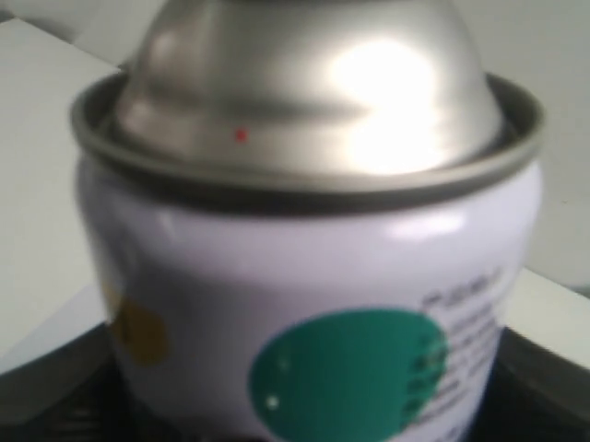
The photo places pixel 54,337 at a depth of 0.42 m.
Seen from the camera, of pixel 543,202 and pixel 74,175 the further one is pixel 74,175.
Between pixel 121,24 and pixel 73,32, the lens is nearest to pixel 121,24.
In this image, the depth of pixel 572,151 is roughly 0.39 m.
Pixel 54,337 and pixel 121,24 sit about 0.47 m from each other.
The Euclidean distance from pixel 74,175 to pixel 543,202 measures 0.54 m.
Looking through the camera, pixel 23,150 is about 0.61 m away.
